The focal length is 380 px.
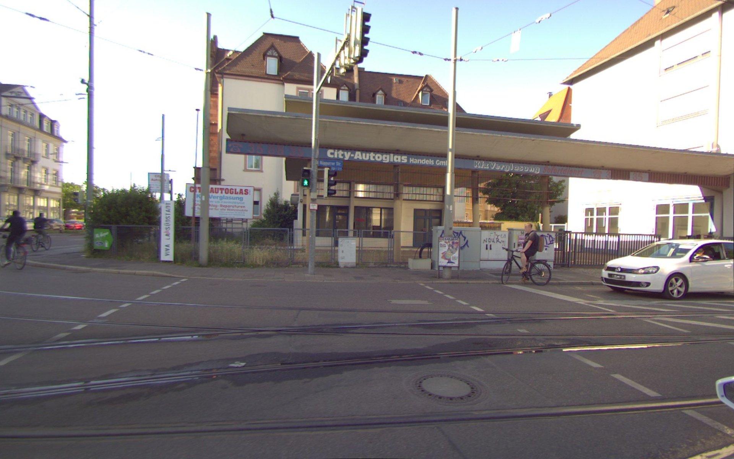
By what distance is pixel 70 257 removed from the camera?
40.2 ft

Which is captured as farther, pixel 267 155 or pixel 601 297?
pixel 267 155

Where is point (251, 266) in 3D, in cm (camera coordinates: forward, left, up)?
(1167, 367, -102)

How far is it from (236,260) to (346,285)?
5.75m

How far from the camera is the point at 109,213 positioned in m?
14.5

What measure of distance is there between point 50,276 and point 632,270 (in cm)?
1389

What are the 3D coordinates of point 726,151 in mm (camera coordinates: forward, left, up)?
(16320, -15471, 3378)

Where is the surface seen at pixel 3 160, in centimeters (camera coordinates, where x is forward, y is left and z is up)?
(4786, 4664, 871)

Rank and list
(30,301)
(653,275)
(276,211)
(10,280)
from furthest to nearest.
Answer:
1. (276,211)
2. (653,275)
3. (10,280)
4. (30,301)

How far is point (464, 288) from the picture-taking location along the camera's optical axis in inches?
356

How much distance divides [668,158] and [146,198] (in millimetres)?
22339

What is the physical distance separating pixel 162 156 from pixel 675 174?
28.3m

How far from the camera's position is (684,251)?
9372 millimetres

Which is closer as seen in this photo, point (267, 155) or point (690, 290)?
point (690, 290)

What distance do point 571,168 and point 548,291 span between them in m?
9.40

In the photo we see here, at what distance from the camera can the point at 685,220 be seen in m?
20.2

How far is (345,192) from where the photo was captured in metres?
25.0

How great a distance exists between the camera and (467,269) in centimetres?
1254

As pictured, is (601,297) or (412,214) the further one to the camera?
(412,214)

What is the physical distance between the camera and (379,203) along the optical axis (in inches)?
1021

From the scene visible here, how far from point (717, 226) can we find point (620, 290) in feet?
46.3

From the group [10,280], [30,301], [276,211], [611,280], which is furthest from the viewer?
[276,211]

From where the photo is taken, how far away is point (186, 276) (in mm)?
9506
